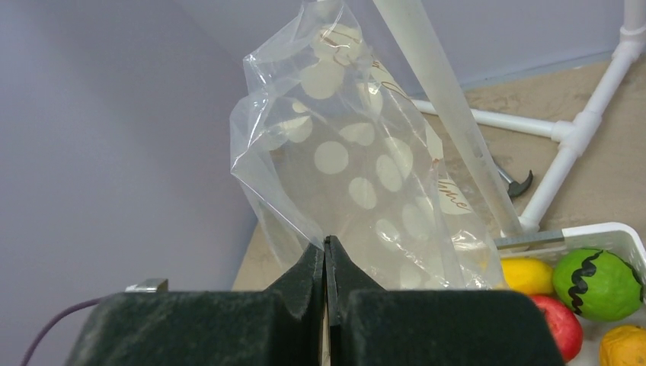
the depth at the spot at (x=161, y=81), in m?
0.737 m
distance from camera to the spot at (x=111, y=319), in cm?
3.3 cm
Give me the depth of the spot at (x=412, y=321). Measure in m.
0.033 m
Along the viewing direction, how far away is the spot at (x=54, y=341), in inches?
22.5 in
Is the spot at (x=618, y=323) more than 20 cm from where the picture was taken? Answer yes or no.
yes
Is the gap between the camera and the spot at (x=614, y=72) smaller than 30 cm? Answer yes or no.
no
